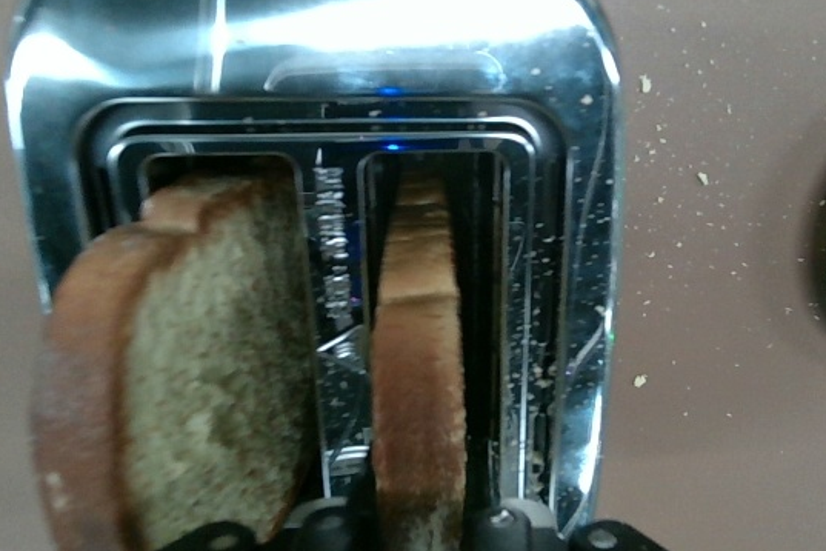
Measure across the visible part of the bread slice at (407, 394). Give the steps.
True span ≈ 1.8 cm
Edges: (372, 396), (463, 393)
Apparent span = √((463 - 372)² + (396 - 393)²) = 91 px
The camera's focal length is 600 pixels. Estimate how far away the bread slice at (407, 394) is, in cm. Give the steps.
Distance = focal length × true span / apparent span = 600 × 1.8 / 91 = 11.9 cm
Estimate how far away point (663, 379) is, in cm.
38.5
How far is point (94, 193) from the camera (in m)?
0.143
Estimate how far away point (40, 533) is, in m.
0.375
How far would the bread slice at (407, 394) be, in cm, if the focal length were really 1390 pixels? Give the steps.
Distance = focal length × true span / apparent span = 1390 × 1.8 / 91 = 27.5 cm
